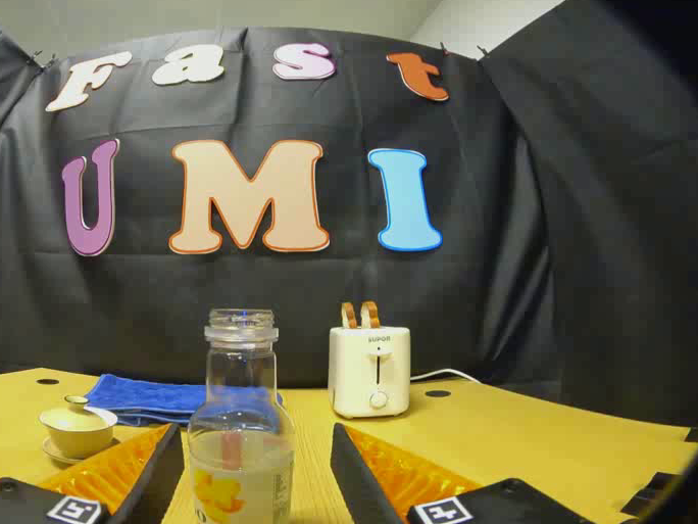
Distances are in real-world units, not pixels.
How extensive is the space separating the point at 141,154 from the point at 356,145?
0.546 m

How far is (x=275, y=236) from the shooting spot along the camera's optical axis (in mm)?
678

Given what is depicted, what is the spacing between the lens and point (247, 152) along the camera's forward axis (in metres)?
0.675

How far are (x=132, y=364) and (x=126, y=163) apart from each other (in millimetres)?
590

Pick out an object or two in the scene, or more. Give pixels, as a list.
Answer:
- uncapped clear glass water bottle [241,443]

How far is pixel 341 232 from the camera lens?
2.359ft

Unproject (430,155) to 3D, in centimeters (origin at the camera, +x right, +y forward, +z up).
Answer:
(24.6, 78.8, 33.8)

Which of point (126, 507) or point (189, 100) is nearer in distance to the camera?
point (126, 507)

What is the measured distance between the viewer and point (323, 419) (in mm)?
469

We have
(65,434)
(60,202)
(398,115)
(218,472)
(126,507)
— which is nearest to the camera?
(126,507)

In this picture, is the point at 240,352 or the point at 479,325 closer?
the point at 240,352

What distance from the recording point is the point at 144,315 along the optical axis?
1.940 feet

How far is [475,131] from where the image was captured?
84.2cm

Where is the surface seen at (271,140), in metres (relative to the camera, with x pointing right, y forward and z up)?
(-0.166, 0.692, 0.347)

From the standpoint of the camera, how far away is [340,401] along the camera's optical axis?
48.8 cm

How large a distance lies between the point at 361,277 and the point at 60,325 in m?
0.802

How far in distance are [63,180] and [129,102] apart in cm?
32.4

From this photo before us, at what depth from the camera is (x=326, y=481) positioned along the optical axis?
244 mm
